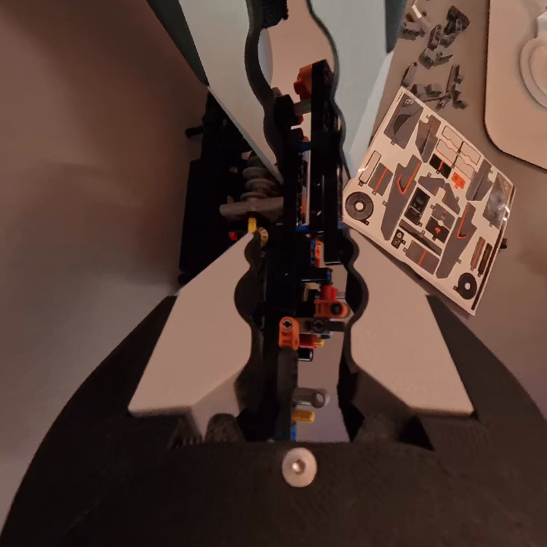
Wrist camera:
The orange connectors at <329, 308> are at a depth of 0.139 m.
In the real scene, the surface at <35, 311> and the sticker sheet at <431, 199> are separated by 0.295 m, point to point.
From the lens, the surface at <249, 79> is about 0.123 m away.
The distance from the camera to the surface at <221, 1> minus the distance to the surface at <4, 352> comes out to -0.075 m.
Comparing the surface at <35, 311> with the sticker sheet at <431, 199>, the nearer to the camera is the surface at <35, 311>.
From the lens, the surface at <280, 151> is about 0.154 m away.
